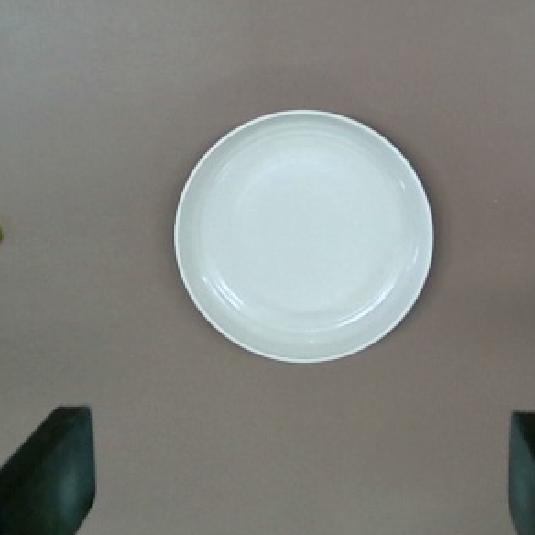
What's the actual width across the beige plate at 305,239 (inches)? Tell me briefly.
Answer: Side to side, the width of the beige plate at 305,239 is about 7.9 inches.
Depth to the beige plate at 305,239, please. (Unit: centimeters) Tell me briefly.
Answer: Along the camera's viewing axis, the beige plate at 305,239 is 56.5 centimeters out.
